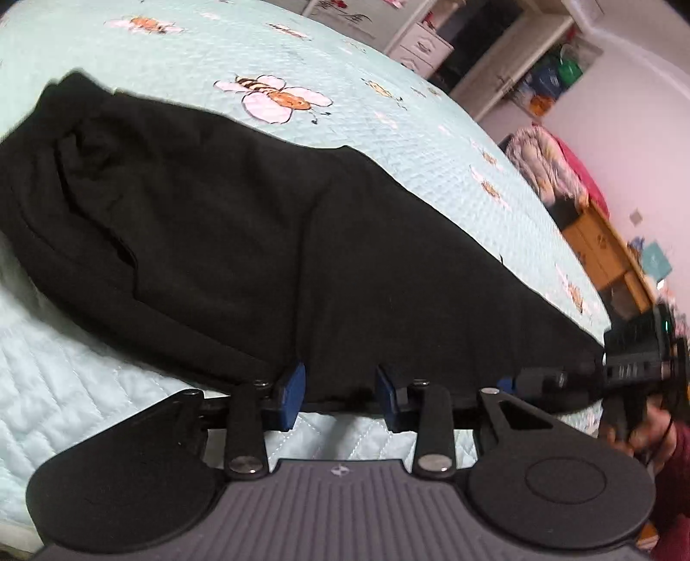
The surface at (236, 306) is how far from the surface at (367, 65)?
about 98 cm

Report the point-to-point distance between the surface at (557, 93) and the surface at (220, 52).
about 297 cm

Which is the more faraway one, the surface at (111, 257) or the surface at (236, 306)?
the surface at (236, 306)

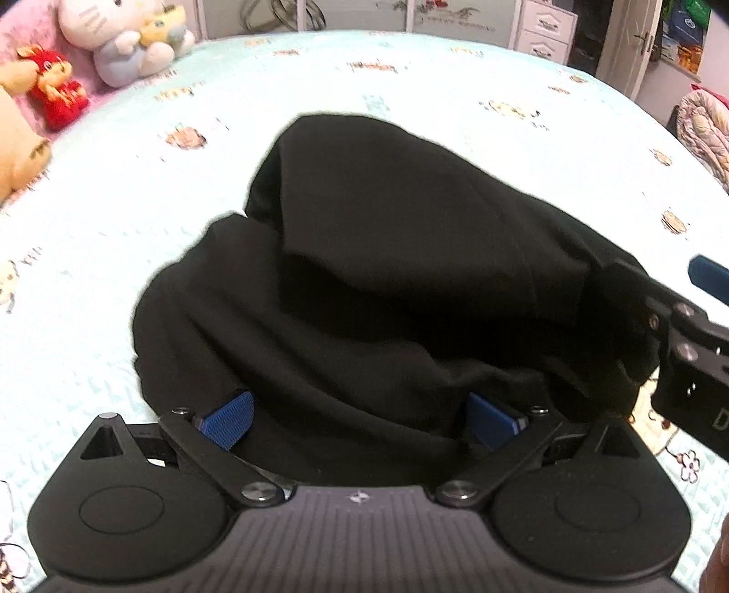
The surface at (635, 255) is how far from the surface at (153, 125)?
about 77 cm

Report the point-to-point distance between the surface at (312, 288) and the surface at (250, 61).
about 90 cm

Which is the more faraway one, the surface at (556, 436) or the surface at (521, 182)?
the surface at (521, 182)

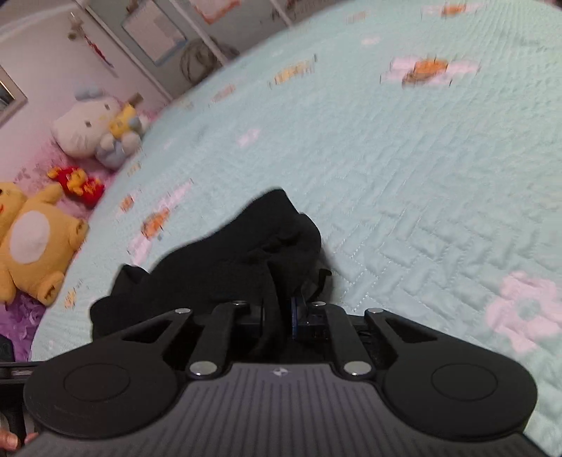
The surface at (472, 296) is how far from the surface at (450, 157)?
about 12 cm

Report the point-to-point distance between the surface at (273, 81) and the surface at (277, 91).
about 9 cm

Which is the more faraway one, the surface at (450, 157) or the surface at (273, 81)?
the surface at (273, 81)

